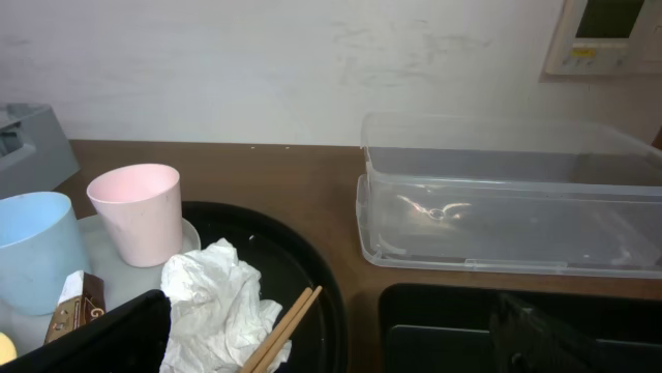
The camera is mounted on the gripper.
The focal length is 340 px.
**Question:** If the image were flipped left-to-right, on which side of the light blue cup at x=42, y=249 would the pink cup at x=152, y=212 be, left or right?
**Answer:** left

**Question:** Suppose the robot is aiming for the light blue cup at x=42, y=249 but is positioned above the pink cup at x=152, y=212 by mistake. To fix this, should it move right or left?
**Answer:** left

